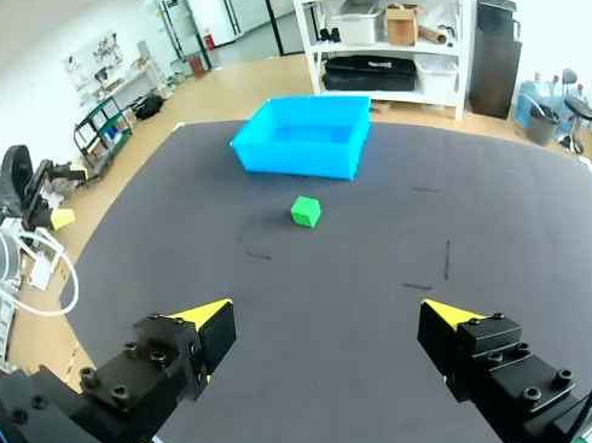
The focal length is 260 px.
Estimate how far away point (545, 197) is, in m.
0.34
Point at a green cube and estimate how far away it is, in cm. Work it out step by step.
Position in the image: (305, 211)
Edge pixels: (291, 208), (319, 215)
Span in the image = √((319 − 291)² + (215 − 208)²) = 29 px
Actual span ≈ 4.2 cm
Distance from the camera = focal length × actual span / span in the image = 260 × 4.2 / 29 = 37.7 cm
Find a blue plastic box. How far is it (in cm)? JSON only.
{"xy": [305, 134], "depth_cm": 52.1}
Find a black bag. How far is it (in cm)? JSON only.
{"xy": [149, 104], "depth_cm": 295.9}
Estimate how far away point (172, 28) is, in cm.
291.0
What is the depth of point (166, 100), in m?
3.25
